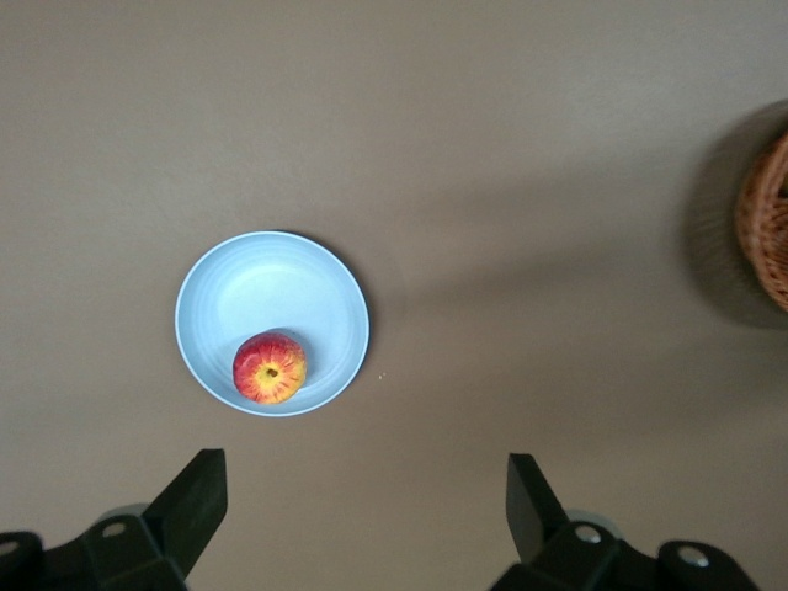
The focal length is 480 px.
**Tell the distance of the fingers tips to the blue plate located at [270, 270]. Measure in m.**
roughly 0.372 m

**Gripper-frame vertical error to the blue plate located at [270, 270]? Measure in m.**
up 0.064 m

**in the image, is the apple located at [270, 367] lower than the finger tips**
no

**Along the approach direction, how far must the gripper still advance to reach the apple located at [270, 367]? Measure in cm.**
roughly 30.2 cm

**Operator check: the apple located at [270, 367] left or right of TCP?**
left

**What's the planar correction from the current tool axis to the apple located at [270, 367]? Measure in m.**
left 0.116 m, down 0.030 m

